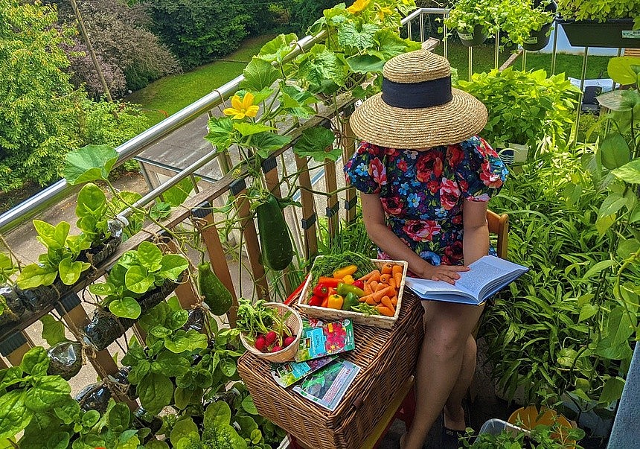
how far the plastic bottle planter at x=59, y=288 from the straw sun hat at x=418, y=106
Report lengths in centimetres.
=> That's roughly 101 centimetres.
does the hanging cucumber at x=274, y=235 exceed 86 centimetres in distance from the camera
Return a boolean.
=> True
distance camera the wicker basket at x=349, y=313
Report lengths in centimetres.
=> The camera is 168 centimetres from the wicker basket at x=349, y=313.
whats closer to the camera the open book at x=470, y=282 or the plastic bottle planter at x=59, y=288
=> It looks like the plastic bottle planter is nearer.
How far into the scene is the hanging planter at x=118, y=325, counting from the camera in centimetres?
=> It's 160 centimetres away.
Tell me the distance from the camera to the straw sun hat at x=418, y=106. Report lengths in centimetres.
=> Estimated at 174 centimetres.
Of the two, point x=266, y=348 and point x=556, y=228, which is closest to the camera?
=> That would be point x=266, y=348.
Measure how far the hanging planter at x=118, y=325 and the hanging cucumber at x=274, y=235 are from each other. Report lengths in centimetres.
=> Approximately 50 centimetres.
